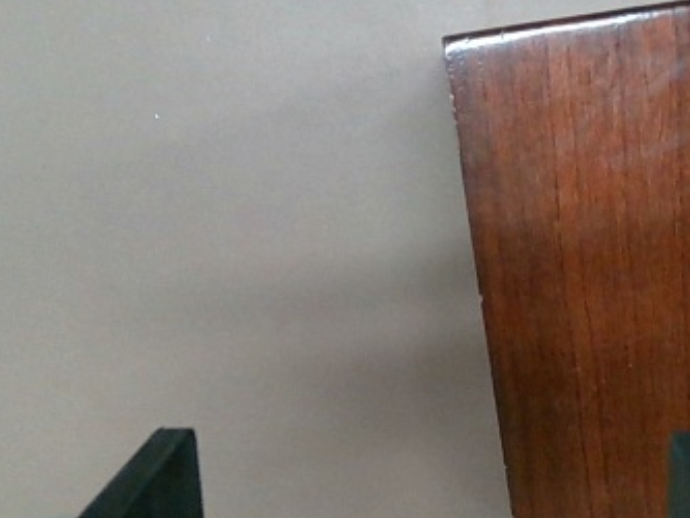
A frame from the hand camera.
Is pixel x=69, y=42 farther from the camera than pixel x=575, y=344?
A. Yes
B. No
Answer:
A
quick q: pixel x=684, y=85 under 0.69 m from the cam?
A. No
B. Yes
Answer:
B
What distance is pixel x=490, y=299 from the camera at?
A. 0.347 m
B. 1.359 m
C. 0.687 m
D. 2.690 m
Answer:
A
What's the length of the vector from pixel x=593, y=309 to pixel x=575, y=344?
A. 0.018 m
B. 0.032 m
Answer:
A
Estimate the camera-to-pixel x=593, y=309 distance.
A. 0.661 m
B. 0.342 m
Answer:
B
